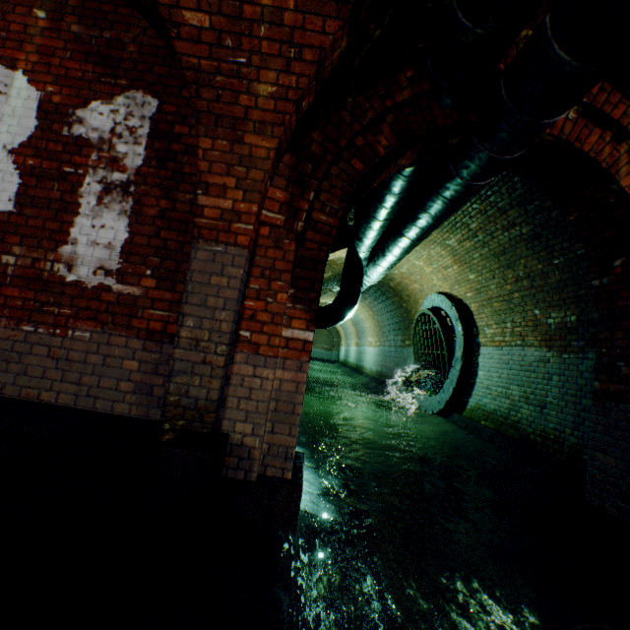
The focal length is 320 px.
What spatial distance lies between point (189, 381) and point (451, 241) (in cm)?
646

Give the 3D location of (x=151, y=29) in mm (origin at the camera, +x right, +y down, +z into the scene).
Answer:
(-1582, -2761, 3041)

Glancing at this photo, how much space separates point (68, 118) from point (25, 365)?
228 cm

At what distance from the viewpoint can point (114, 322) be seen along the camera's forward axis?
2758 mm

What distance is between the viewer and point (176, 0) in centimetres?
233

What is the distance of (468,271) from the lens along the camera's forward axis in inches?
287

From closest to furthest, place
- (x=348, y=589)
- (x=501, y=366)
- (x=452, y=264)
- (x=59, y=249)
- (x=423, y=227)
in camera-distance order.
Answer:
(x=348, y=589) → (x=59, y=249) → (x=423, y=227) → (x=501, y=366) → (x=452, y=264)

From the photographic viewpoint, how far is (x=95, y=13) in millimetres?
3041

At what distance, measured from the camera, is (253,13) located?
7.66 ft

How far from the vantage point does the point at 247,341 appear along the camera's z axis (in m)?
2.67

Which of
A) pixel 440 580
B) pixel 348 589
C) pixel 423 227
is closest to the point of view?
pixel 348 589

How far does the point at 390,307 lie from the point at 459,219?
7.95 metres

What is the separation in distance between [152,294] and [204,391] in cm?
100

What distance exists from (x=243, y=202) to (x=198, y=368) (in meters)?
1.43

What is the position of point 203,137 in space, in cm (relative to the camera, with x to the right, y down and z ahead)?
(-93, -148, 262)

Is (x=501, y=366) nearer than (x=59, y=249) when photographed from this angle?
No

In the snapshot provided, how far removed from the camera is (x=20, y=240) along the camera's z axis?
9.20ft

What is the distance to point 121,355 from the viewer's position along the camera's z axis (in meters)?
2.73

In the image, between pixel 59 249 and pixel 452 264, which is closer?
pixel 59 249

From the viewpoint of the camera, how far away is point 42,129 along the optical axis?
291 centimetres

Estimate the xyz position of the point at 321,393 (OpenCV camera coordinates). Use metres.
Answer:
(0.25, 3.10, 12.47)

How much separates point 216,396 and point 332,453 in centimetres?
308
